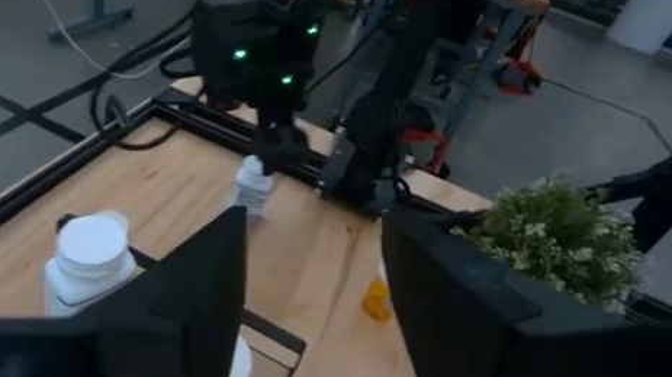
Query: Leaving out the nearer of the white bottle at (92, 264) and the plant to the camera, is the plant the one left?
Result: yes
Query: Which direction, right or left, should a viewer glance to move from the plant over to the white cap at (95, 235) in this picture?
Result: left
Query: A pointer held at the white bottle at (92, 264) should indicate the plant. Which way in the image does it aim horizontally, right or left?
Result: right
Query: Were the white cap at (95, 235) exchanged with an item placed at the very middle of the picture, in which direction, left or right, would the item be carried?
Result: left
